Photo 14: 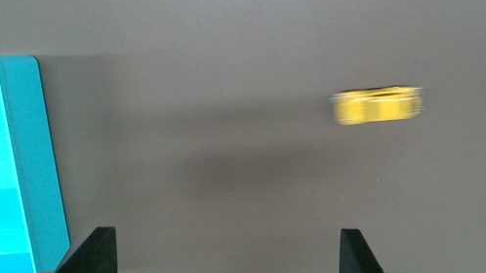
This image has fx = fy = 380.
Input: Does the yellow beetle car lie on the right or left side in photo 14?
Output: Right
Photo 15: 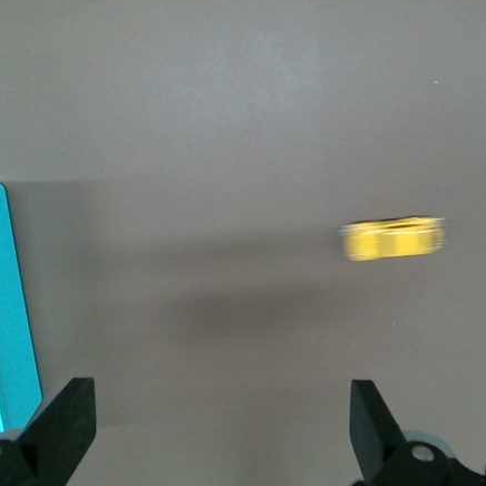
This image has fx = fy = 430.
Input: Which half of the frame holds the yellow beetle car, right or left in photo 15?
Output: Right
